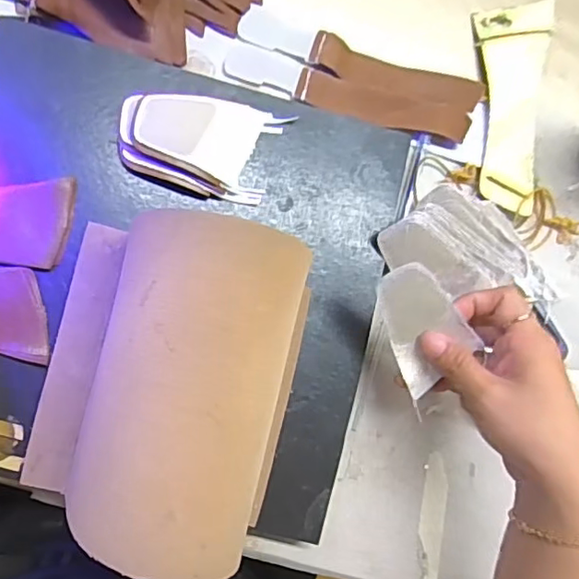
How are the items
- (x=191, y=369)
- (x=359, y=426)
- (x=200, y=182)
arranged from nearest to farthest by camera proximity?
(x=191, y=369) → (x=200, y=182) → (x=359, y=426)

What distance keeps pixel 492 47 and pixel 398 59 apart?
7.7 centimetres

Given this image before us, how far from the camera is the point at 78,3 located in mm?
390

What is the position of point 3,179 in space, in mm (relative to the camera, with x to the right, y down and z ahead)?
(-197, -75, 364)

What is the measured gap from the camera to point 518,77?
49.5cm

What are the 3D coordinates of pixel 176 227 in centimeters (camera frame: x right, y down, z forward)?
(-5.7, -2.9, 27.5)

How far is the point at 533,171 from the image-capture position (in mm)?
487

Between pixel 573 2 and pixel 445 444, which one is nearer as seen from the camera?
pixel 445 444

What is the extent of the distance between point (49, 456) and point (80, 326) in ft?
0.30

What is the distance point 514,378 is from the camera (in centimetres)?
36.1

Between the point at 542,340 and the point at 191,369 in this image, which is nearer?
the point at 191,369

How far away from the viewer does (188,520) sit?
0.834ft

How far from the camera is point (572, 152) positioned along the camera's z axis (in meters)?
0.50

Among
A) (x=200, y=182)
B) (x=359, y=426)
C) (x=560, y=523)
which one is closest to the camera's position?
(x=560, y=523)

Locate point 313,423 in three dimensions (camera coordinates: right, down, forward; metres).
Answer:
(0.014, 0.100, 0.405)

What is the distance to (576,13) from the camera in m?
0.52

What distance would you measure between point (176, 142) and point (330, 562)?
328 millimetres

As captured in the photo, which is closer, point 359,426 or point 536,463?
point 536,463

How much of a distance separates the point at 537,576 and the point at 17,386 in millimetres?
351

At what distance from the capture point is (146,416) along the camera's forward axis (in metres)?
0.26

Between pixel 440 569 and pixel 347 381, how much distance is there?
173mm

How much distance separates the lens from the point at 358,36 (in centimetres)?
45.8

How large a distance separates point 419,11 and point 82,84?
0.26 metres
